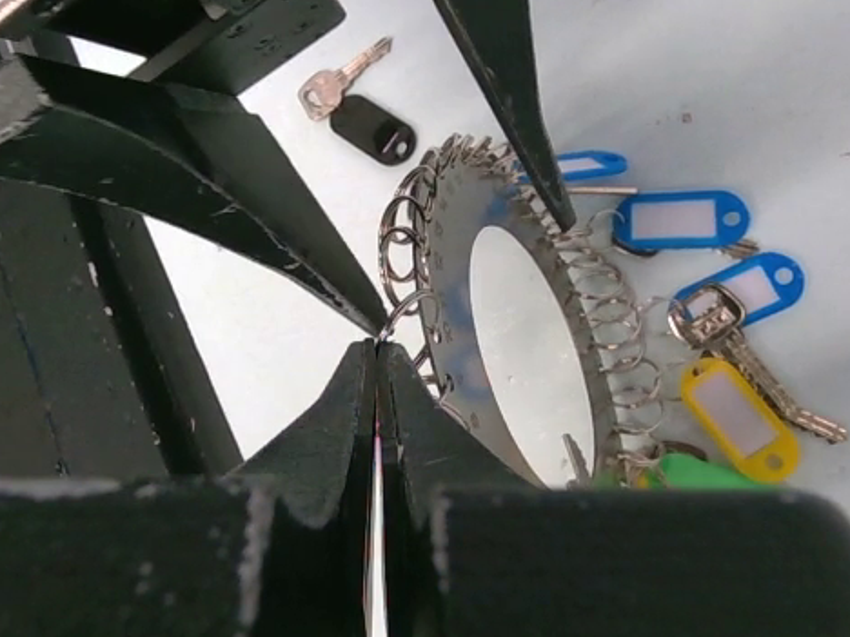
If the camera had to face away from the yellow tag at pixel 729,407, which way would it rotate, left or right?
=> left
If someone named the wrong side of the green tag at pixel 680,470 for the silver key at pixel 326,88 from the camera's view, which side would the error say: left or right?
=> right
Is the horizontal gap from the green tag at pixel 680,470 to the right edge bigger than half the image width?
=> no
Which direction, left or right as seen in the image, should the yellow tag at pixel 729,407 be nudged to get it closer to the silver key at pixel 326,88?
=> left
